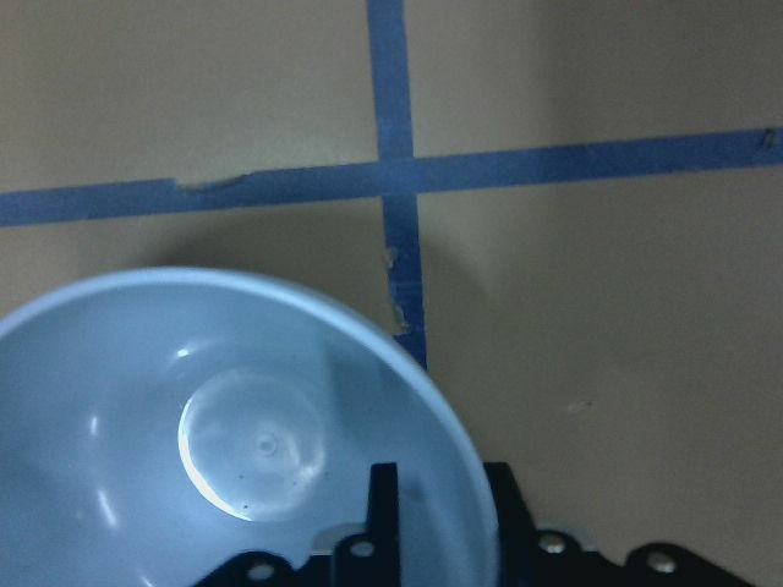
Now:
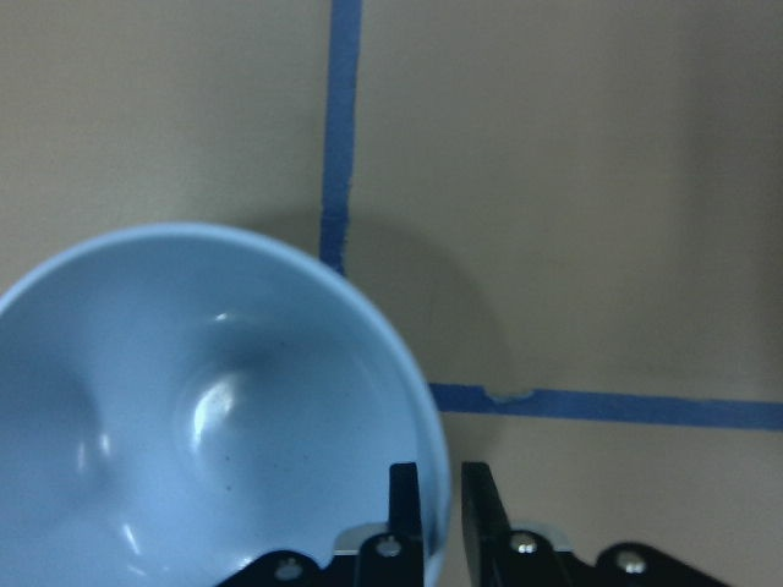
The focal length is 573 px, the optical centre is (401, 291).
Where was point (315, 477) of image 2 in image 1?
out of view
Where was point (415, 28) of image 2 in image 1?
out of view
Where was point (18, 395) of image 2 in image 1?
out of view
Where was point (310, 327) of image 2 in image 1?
out of view
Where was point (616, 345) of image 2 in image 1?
out of view
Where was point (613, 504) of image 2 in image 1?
out of view
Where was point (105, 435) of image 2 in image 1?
out of view
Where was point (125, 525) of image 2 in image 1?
out of view
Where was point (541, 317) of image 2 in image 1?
out of view
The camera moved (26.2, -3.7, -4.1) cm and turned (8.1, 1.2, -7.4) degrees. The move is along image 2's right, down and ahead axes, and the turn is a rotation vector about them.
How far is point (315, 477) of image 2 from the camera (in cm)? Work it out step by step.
Same point in image 1: out of view, so can't triangulate
Estimated depth ≈ 19.4 cm
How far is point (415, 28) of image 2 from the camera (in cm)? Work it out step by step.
Same point in image 1: out of view, so can't triangulate
Estimated depth ≈ 18.0 cm
